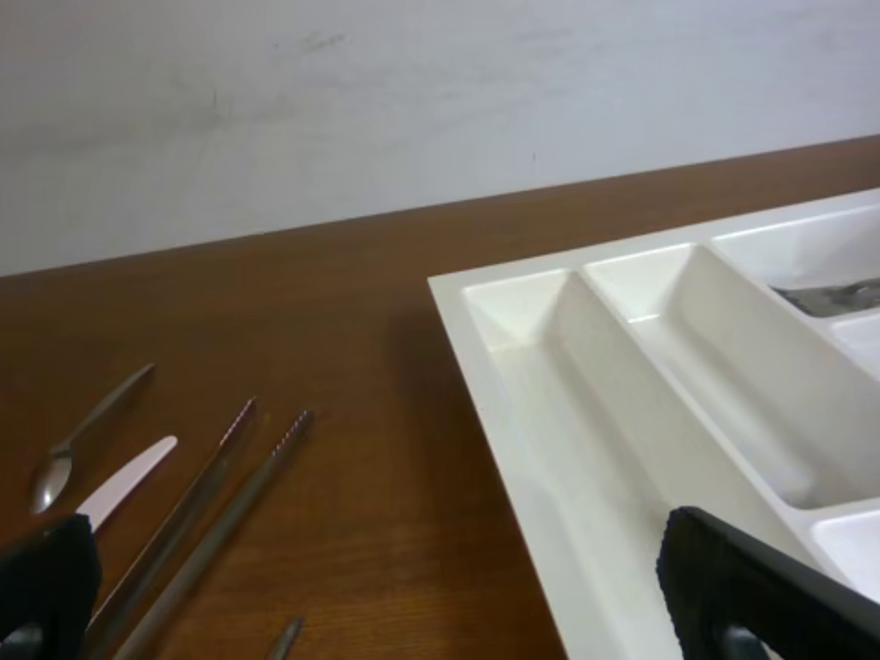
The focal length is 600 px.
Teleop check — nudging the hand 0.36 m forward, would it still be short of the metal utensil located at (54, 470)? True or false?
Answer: False
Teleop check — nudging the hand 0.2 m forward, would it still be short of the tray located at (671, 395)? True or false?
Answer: False
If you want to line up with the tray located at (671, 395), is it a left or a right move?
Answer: Right!
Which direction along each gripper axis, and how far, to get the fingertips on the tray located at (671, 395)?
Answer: Right by 0.138 m, down by 0.080 m, forward by 0.171 m
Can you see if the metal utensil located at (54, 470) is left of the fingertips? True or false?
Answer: True
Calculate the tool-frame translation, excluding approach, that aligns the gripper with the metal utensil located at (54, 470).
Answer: Left by 0.200 m, down by 0.161 m
